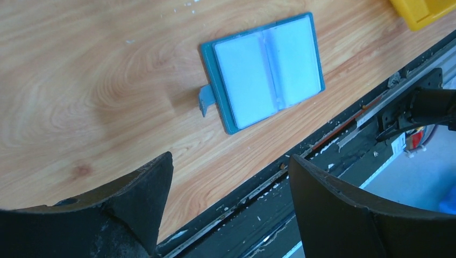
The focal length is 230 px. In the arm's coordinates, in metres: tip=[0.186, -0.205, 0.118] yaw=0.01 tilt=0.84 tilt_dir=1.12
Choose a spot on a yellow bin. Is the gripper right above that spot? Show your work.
Yellow bin: pixel (420, 12)
Where the gripper would land: (183, 131)
Offset right in the picture ≈ 0.341 m
Offset up in the picture ≈ 0.161 m
Picture right, in the arm's axes = (cos(yaw), sin(yaw)) = (cos(0.01), sin(0.01)) = (1.000, 0.010)
Picture up, in the arm's axes = (-sin(yaw), cos(yaw)) = (-0.010, 1.000)
Move = offset right × picture right + offset up × picture up = 0.341 × (1.000, 0.010) + 0.161 × (-0.010, 1.000) = (0.339, 0.164) m
Target = tip + move = (0.186, -0.205) + (0.339, 0.164) = (0.525, -0.041) m
Distance to move = √(0.339² + 0.164²) = 0.377 m
Lined up (within 0.02 m)? 0.377 ≥ 0.02, so no
